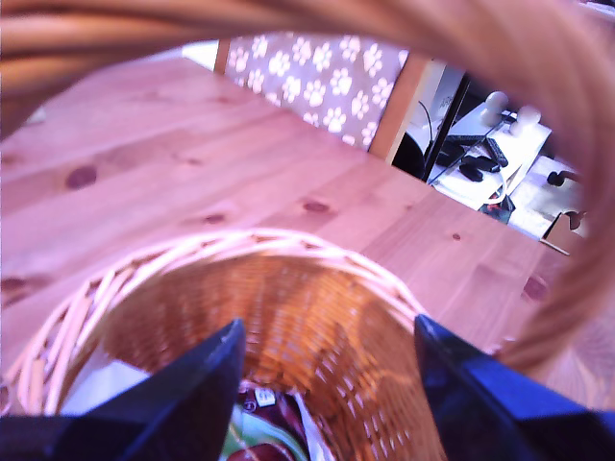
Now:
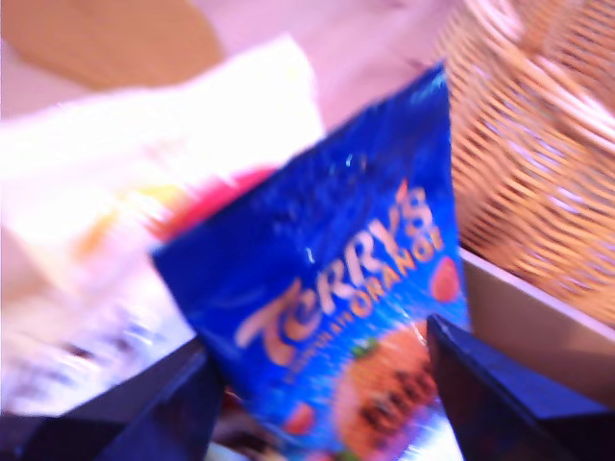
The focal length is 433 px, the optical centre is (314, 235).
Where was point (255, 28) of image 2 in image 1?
[32, 243]
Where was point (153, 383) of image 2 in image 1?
on the gripper
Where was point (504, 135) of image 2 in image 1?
out of view
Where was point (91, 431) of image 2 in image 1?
on the gripper
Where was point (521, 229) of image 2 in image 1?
out of view
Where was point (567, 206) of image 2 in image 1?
out of view
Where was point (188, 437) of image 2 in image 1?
on the gripper
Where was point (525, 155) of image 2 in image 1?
out of view
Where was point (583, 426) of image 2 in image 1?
on the gripper
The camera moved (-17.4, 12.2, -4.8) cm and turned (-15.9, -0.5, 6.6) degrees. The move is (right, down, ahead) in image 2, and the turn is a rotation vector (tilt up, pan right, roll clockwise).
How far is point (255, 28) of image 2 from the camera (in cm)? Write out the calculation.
In image 1: (32, 243)
Lens distortion: small
With the camera's turn undone = (32, 243) rotated by (15.9, 0.5, -6.6) degrees = (27, 154)
Disparity in x = 27 - 255 = -228 px
Pixels from centre = 27 - 314 = -287 px
Depth = (focal length · move right - pixels from centre · move ahead) / disparity = (433 · (-17.4) - (-287) · (-4.8)) / (-228) = (-7534.2 - 1377.6) / (-228) = -8911.8 / (-228) = 39.1 cm
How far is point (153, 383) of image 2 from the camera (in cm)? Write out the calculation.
In image 1: it moves with the camera, so can't triangulate
Depth by eye ≈ 9.2 cm
